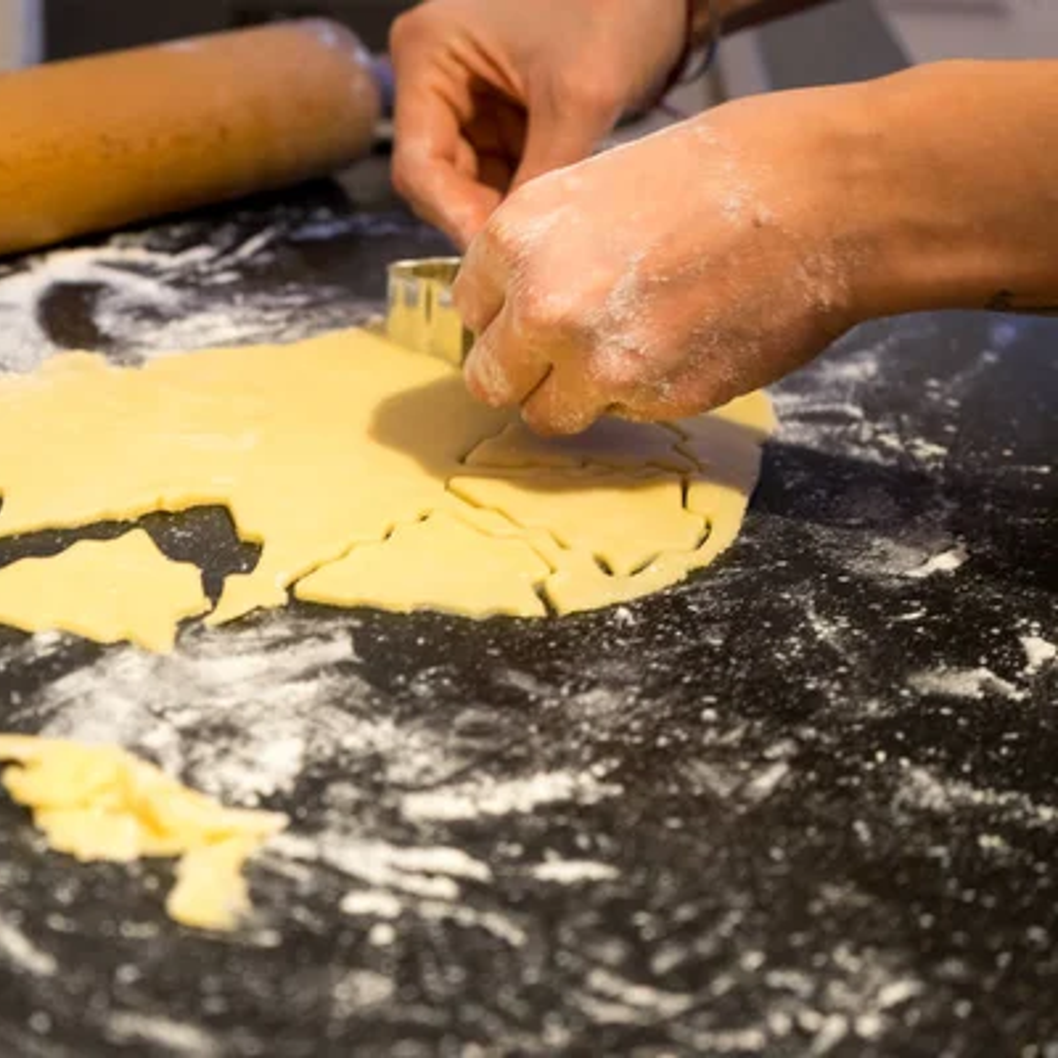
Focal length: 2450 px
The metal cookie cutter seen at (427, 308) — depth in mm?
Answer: 559 mm
